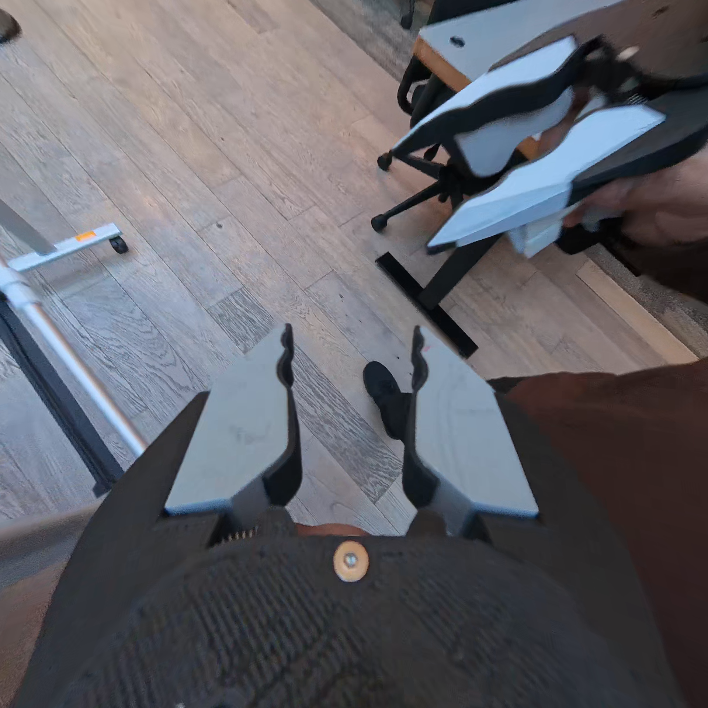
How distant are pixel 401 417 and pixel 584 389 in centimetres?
69.6

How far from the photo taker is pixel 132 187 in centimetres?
117.9

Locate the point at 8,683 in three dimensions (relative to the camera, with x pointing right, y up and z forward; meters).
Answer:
(-0.506, -0.482, 0.435)

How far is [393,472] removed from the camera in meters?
1.036

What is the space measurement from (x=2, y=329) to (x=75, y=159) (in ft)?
2.381

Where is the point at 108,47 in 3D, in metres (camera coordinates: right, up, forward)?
(-1.140, 1.425, 1.380)

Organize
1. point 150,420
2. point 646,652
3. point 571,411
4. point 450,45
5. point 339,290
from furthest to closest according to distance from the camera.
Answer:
point 339,290
point 150,420
point 450,45
point 571,411
point 646,652

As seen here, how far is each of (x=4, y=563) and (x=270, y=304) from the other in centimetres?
102.5

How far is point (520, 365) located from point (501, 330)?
16.9 cm

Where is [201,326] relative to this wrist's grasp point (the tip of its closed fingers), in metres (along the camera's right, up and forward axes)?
(-0.546, 0.082, 0.909)

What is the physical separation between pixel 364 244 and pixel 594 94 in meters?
1.218

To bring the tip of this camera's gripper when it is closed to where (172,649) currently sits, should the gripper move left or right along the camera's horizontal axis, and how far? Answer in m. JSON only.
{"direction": "left", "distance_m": 0.025}

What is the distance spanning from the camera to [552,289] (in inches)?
57.38

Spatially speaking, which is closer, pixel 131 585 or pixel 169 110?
pixel 131 585

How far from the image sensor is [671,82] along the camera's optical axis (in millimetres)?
122

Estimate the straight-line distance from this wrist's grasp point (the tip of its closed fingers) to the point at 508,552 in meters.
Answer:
0.114

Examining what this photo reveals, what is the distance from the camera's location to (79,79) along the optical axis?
4.238 feet

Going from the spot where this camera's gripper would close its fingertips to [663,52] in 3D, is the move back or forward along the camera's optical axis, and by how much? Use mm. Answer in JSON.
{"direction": "back", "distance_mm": 26}

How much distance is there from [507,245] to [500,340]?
539 mm

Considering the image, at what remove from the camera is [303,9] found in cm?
177.9

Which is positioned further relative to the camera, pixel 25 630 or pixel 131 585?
pixel 25 630

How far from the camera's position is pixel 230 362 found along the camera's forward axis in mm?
1043

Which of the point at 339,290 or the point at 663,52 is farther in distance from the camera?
the point at 339,290

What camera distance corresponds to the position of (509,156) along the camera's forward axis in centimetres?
20.2

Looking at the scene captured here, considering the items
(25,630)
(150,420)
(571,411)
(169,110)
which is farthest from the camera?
(169,110)

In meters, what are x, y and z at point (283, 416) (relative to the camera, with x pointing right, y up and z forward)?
(-0.020, -0.017, 0.083)

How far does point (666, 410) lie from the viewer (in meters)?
0.183
